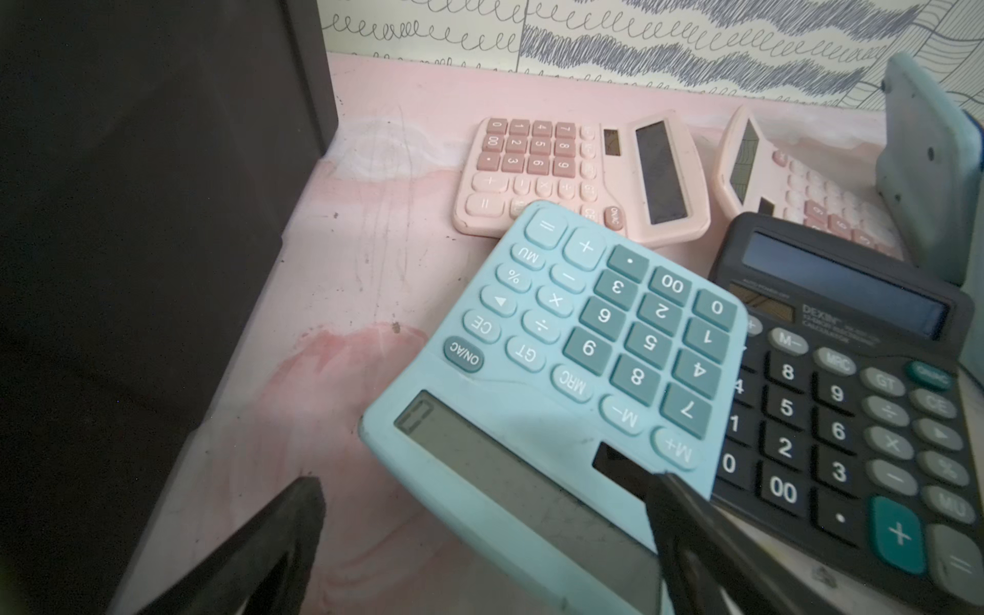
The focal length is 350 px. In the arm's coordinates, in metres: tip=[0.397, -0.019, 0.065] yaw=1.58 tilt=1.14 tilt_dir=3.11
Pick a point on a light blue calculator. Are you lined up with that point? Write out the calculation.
Light blue calculator: at (565, 389)
Going straight down, the gripper lands at: (481, 506)
Offset right in the image ~ 0.033 m
Offset up in the image ~ 0.040 m
Image right, in the arm's axes = (cos(yaw), sin(yaw)) = (cos(1.58), sin(1.58)) = (-0.009, 1.000)
Image up, in the arm's axes = (-sin(yaw), cos(yaw)) = (-1.000, -0.009)
Move = offset right * image right + offset up * image up = 0.033 * (-0.009, 1.000) + 0.040 * (-1.000, -0.009) = (-0.040, 0.033) m
New position = tip + move = (0.397, -0.019) + (-0.040, 0.033) = (0.357, 0.014) m
Distance to move = sqrt((-0.040)**2 + 0.033**2) = 0.052 m
Lined up (within 0.02 m)? 0.052 >= 0.02, so no
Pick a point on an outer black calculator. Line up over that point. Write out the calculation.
Outer black calculator: at (845, 466)
Going straight down, the gripper lands at: (481, 506)
Offset right in the image ~ 0.157 m
Offset up in the image ~ 0.019 m
Image right, in the arm's axes = (cos(yaw), sin(yaw)) = (cos(1.58), sin(1.58)) = (-0.009, 1.000)
Image up, in the arm's axes = (-sin(yaw), cos(yaw)) = (-1.000, -0.009)
Move = offset right * image right + offset up * image up = 0.157 * (-0.009, 1.000) + 0.019 * (-1.000, -0.009) = (-0.020, 0.157) m
New position = tip + move = (0.397, -0.019) + (-0.020, 0.157) = (0.377, 0.138) m
Distance to move = sqrt((-0.020)**2 + 0.157**2) = 0.158 m
Lined up before moving (within 0.02 m)? 0.158 >= 0.02, so no
